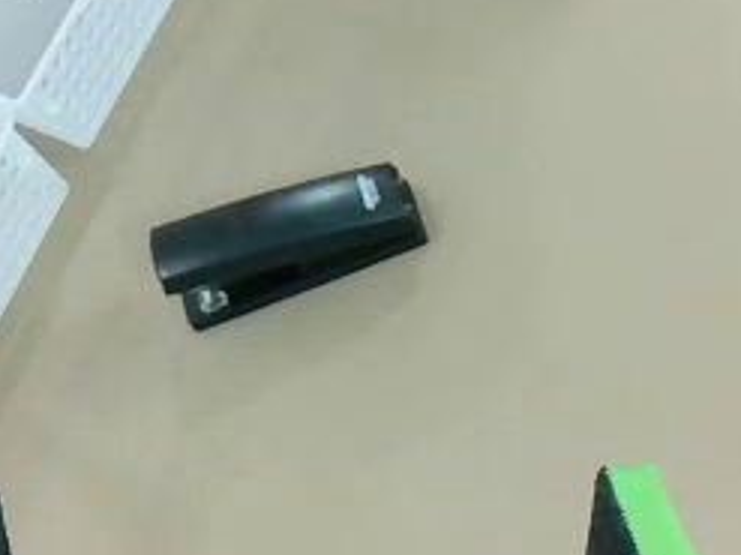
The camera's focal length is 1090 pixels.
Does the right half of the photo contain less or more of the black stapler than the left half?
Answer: less
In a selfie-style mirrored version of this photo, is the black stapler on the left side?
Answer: no
